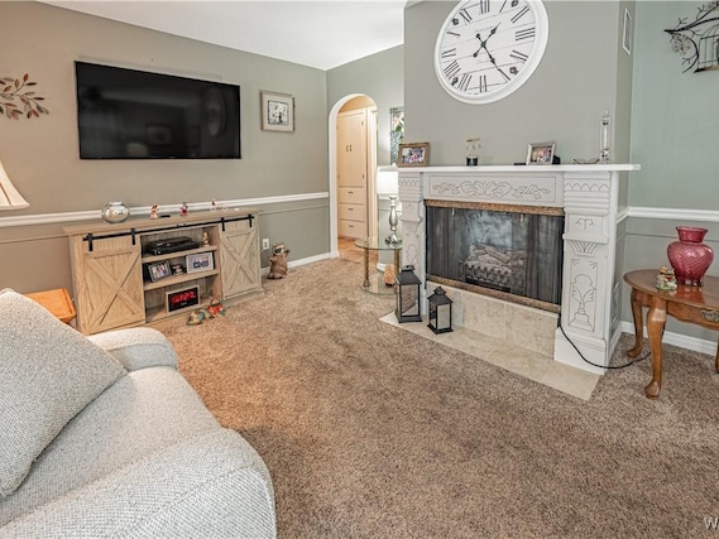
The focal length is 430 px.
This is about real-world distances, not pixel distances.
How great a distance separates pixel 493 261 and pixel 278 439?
1.87m

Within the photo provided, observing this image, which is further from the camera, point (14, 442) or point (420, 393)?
point (420, 393)

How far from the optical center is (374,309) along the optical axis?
371 cm

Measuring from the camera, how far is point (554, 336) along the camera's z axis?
106 inches

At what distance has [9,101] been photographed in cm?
315

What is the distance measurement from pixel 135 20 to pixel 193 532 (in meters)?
4.08

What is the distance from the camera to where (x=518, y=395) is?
7.48ft

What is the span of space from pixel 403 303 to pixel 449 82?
5.44ft

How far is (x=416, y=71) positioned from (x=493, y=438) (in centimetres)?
260

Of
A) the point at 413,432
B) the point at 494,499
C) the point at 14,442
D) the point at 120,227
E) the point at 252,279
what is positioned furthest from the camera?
the point at 252,279

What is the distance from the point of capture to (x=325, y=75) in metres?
5.28

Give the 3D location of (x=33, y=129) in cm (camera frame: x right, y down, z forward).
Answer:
(-242, -104, 326)

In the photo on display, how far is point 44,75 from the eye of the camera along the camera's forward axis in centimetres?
327

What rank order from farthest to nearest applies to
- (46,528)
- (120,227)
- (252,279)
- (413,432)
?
(252,279), (120,227), (413,432), (46,528)

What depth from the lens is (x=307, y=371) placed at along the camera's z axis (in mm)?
2635

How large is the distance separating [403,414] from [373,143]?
5002mm

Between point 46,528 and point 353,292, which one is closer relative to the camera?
point 46,528

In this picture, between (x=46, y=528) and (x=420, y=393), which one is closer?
(x=46, y=528)

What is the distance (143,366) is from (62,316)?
90cm

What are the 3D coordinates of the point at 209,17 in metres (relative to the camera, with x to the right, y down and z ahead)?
(-1.23, -2.07, 3.54)

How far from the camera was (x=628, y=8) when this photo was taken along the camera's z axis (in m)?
2.41

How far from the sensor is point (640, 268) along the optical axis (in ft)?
9.34

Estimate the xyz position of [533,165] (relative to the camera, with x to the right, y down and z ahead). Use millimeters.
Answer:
(1049, -622, 2521)
